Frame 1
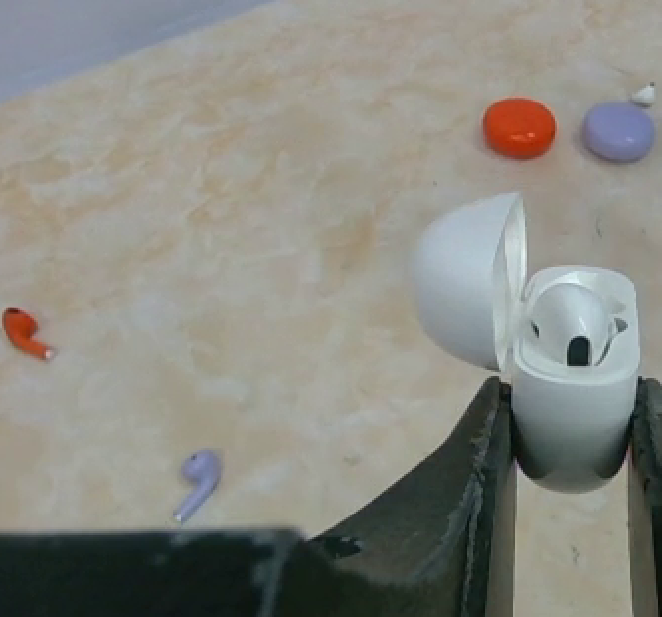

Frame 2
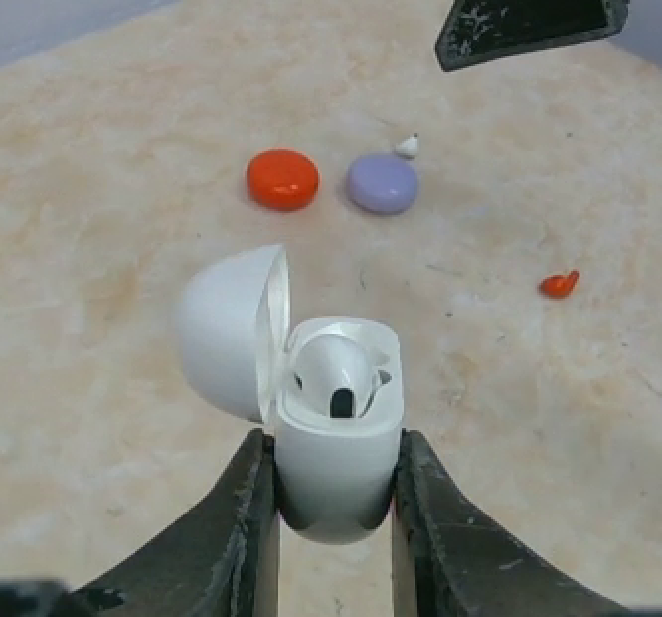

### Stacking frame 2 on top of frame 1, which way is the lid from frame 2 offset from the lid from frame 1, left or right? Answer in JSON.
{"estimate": "left"}

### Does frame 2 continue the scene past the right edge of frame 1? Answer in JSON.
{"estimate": "yes"}

